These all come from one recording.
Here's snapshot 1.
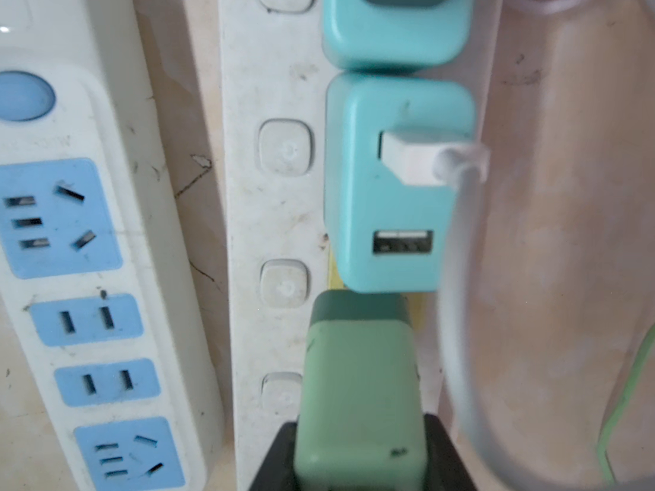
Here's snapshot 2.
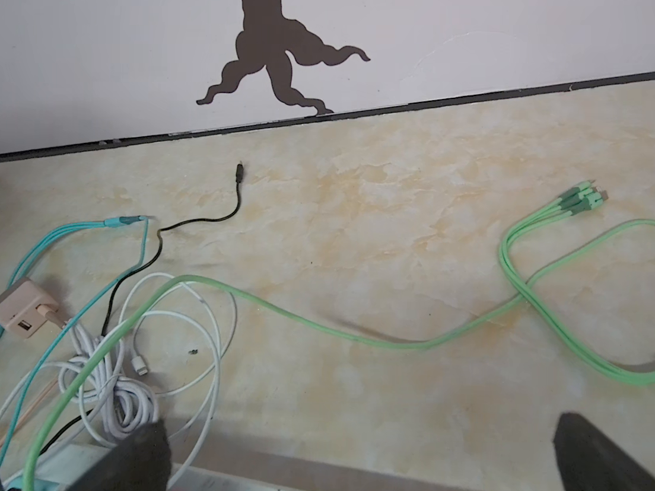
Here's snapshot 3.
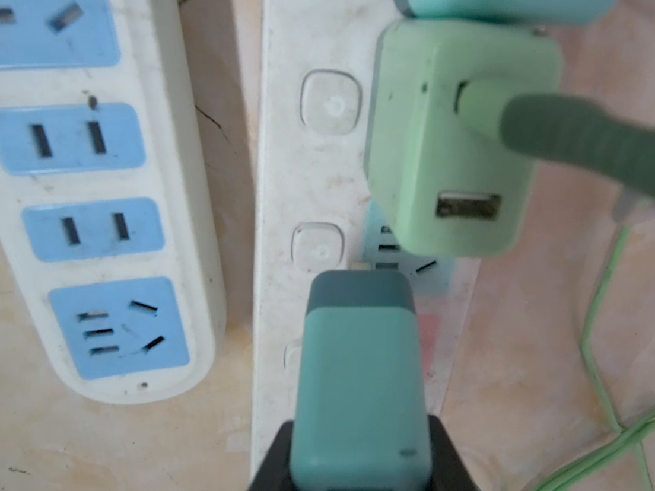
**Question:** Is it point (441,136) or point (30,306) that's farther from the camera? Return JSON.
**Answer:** {"result": "point (30,306)"}

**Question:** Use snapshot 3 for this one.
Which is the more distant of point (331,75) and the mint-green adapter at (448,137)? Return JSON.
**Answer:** {"result": "point (331,75)"}

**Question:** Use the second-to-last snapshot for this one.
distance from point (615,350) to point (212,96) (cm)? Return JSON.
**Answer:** {"result_cm": 54.2}

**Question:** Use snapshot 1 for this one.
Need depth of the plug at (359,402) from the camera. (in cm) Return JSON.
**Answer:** {"result_cm": 8.3}

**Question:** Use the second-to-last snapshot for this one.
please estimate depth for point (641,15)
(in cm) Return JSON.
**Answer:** {"result_cm": 39.8}

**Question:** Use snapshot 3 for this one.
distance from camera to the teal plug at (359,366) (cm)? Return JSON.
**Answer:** {"result_cm": 8.5}

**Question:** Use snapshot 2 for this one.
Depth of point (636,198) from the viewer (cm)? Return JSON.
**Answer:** {"result_cm": 31.9}

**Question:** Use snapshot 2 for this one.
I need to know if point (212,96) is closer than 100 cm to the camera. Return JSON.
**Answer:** {"result": true}

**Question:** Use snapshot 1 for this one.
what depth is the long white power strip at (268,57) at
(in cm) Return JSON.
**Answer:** {"result_cm": 10.7}

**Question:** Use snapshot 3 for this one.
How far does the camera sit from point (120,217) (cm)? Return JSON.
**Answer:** {"result_cm": 11.6}

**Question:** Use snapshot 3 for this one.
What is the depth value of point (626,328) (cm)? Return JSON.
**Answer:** {"result_cm": 20.8}

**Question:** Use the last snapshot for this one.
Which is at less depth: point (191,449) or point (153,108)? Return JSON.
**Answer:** {"result": "point (153,108)"}

